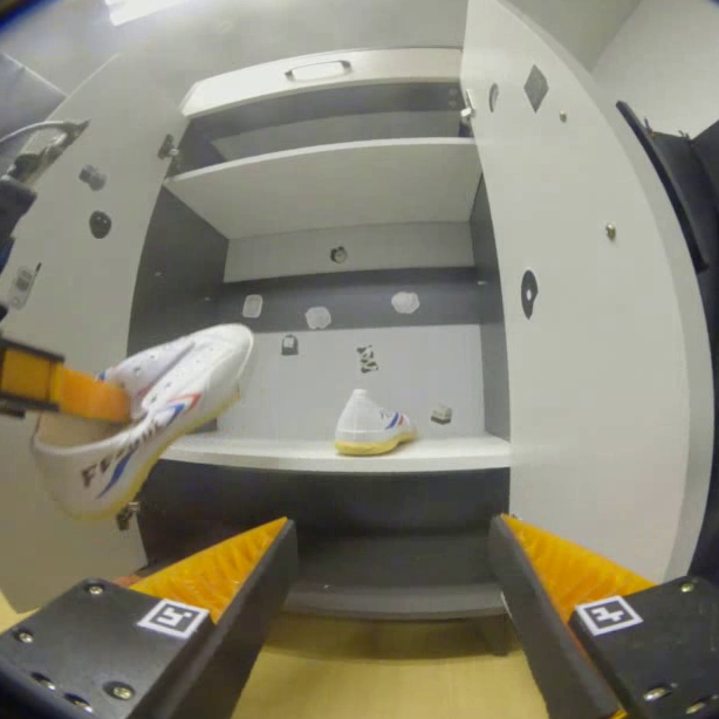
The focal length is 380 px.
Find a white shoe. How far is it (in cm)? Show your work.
Location: (372, 429)
Edges: (341, 415), (396, 447)
Apparent size = √((396 − 341)² + (447 − 415)²) = 64 px
Physical size ≈ 7.0 cm
Depth = focal length × physical size / apparent size = 380 × 7.0 / 64 = 41.6 cm
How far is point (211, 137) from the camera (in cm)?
52.9
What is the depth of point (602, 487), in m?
0.17
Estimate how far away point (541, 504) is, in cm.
26.1
